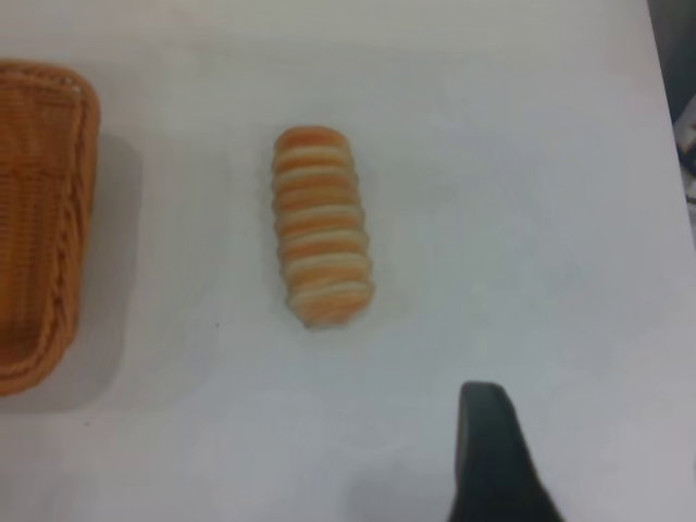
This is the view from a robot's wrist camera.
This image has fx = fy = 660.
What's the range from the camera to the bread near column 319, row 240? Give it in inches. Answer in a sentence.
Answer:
The z-distance from the camera to the bread near column 319, row 240 is 17.3 inches.
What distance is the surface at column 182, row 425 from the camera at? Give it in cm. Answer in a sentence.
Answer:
Relative to the camera, the surface at column 182, row 425 sits at a depth of 43.4 centimetres.
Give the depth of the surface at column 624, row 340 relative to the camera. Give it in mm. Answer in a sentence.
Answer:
The surface at column 624, row 340 lies at roughly 478 millimetres from the camera.
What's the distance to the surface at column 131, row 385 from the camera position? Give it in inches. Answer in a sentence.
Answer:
The distance between the lens and the surface at column 131, row 385 is 17.3 inches.
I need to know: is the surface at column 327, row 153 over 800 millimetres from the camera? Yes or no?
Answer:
no
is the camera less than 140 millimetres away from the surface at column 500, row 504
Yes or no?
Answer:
yes
